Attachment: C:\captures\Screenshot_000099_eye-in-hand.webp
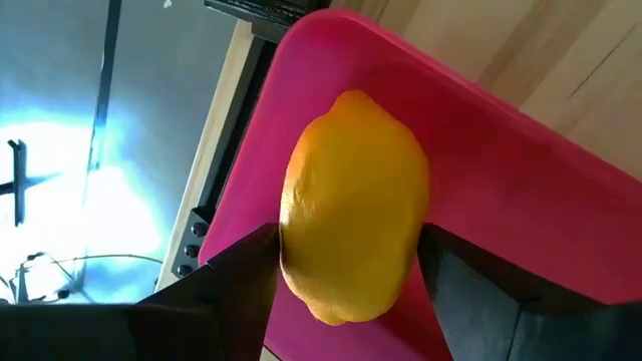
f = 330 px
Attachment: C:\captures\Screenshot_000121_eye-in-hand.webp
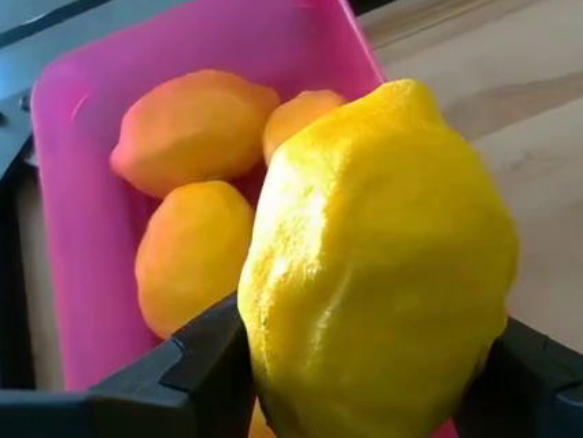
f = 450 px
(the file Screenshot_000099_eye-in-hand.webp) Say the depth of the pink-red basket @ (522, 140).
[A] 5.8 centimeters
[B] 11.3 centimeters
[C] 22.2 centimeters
B
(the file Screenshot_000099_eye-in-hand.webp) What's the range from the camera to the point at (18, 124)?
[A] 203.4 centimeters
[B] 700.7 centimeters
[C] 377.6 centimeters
A
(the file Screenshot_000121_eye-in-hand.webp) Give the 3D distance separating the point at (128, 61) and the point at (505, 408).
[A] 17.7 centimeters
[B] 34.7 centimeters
A
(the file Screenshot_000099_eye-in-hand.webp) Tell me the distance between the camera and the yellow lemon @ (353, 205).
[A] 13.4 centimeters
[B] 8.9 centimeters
B
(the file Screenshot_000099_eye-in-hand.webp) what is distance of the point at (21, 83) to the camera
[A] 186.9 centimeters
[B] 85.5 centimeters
A
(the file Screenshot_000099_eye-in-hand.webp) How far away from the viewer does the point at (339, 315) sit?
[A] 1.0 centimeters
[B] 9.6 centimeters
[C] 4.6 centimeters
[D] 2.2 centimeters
B
